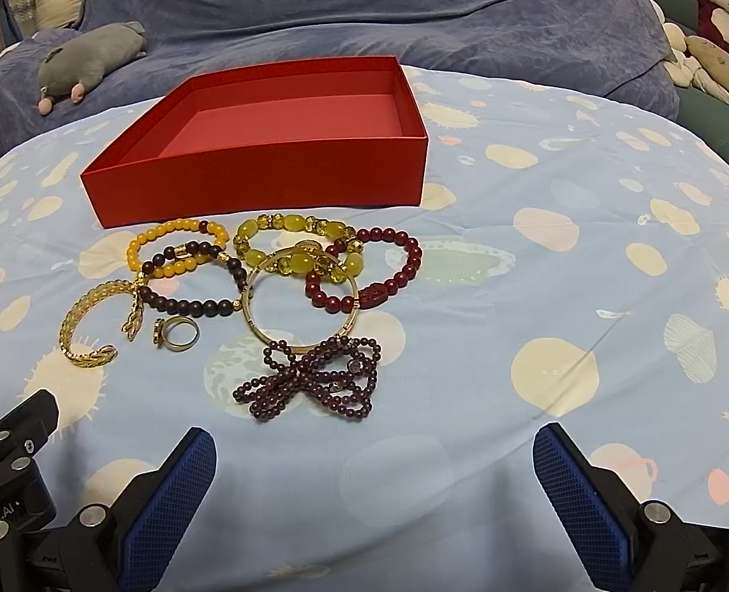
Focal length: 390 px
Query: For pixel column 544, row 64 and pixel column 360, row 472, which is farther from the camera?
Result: pixel column 544, row 64
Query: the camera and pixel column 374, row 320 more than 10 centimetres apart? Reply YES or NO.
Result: YES
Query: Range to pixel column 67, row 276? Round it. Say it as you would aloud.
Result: twenty-two centimetres
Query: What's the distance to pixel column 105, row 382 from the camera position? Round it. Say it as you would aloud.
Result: seventeen centimetres
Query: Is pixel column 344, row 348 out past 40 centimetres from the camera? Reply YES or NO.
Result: NO
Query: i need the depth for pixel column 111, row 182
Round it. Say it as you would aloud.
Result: twenty-three centimetres
